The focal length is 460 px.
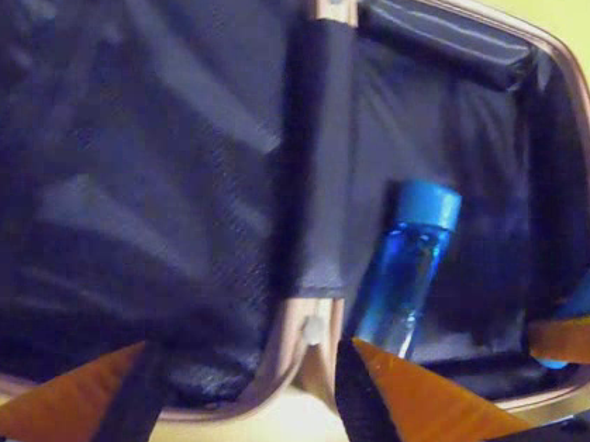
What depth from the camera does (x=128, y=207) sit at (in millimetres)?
230

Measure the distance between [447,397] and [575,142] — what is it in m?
0.303

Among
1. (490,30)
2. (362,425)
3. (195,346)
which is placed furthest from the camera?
(490,30)

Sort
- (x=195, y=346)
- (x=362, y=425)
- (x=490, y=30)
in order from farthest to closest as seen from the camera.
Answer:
(x=490, y=30) > (x=195, y=346) > (x=362, y=425)

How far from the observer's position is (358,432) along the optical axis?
110 mm

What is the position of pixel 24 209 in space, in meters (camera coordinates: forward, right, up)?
(0.216, -0.147, 0.002)

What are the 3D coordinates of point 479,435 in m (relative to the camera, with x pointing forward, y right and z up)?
(0.087, 0.043, -0.058)

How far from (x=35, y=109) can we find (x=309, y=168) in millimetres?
167

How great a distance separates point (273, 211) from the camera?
25.0 centimetres

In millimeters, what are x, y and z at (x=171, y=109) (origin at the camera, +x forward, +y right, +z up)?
(250, -73, 74)

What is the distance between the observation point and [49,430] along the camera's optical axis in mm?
82

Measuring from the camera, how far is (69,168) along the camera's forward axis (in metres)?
0.227

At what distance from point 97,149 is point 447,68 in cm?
26.8

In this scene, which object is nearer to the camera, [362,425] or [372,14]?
[362,425]

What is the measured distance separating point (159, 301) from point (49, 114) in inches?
5.46

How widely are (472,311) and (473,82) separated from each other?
8.10 inches

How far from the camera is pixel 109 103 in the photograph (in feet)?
0.794

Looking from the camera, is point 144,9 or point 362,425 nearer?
point 362,425

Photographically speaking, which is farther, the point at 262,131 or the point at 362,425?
the point at 262,131

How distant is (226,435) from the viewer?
247 mm

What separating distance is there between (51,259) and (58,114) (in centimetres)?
9.7

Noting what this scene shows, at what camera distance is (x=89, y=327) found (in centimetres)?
20.9

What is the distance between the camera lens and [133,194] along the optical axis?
0.763 ft
